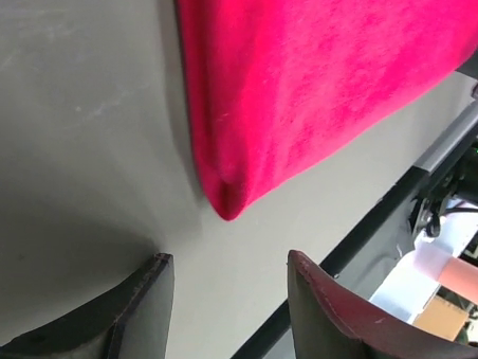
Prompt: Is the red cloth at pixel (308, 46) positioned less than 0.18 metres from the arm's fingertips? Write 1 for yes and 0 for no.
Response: 1

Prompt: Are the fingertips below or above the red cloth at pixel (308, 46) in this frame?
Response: below

